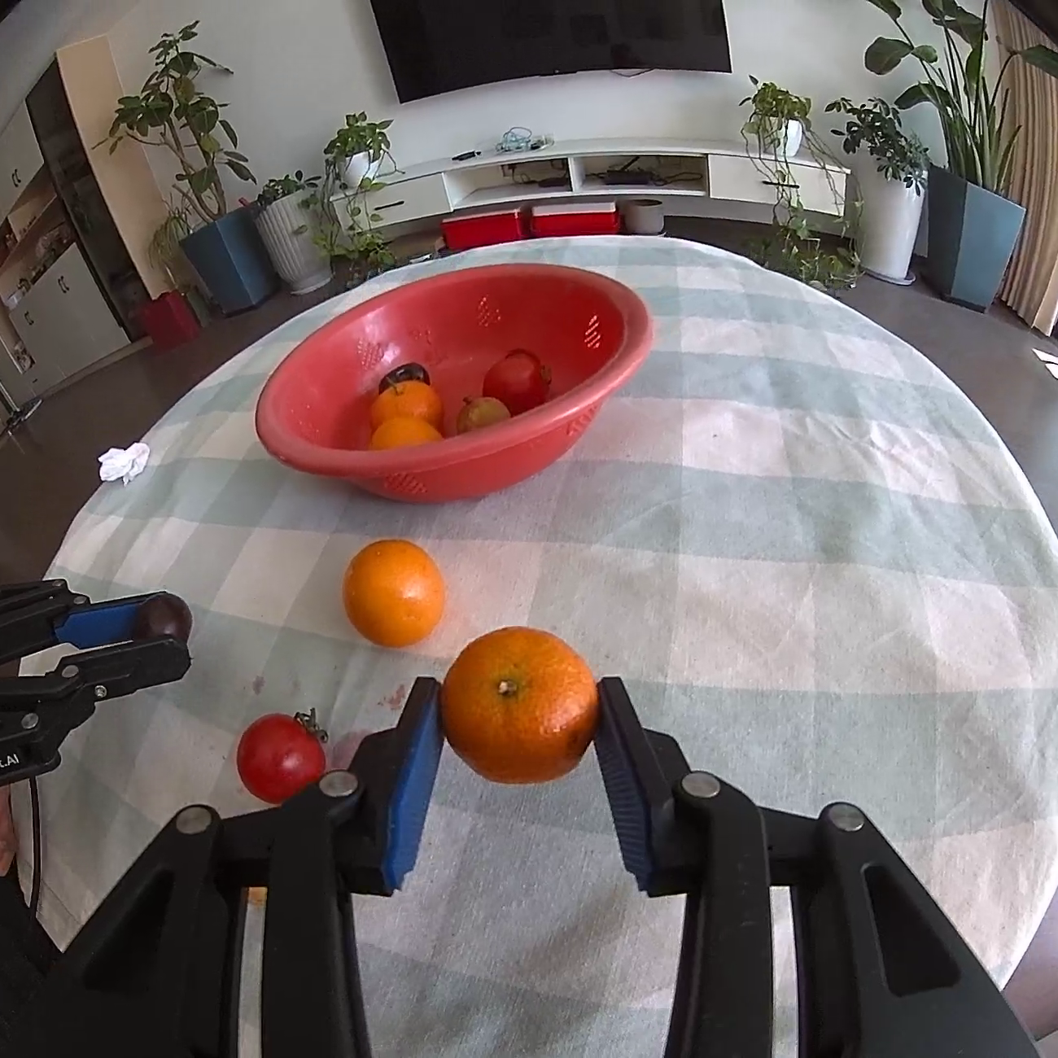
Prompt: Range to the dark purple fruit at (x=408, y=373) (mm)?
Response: about 267mm

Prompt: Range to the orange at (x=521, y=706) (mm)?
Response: about 106mm

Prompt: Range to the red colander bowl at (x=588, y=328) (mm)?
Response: about 250mm

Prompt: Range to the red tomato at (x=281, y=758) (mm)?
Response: about 141mm

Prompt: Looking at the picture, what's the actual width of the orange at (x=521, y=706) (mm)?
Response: about 36mm

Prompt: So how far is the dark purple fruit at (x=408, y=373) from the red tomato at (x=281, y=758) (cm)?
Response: about 21.5cm

